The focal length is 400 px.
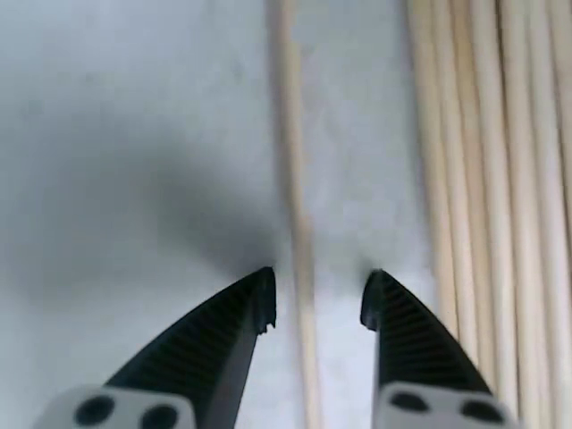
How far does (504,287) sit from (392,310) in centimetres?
5.2

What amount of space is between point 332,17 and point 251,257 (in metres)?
0.078

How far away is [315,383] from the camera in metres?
0.147

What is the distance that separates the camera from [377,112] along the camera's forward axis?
12.5cm

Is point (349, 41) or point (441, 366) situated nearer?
point (441, 366)

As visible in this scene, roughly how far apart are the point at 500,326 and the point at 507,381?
0.023 metres

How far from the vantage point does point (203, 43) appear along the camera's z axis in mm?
117

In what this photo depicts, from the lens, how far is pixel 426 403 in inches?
2.95

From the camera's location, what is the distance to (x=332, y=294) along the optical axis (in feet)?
0.459

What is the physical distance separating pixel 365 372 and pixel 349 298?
0.030m

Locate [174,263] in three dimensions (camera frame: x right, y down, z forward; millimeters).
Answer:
(-40, 16, 133)

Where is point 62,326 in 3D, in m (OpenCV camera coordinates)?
(-0.078, 0.037, 0.135)

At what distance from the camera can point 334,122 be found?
0.411 feet

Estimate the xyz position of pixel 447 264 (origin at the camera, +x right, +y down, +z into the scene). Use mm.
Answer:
(52, 17, 137)

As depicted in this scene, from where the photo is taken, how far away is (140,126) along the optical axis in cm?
12.2

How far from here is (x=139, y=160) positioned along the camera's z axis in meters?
0.124

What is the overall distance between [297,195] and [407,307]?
1.90 inches

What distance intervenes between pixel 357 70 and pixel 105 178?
0.084 m

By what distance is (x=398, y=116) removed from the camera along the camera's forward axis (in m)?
0.126
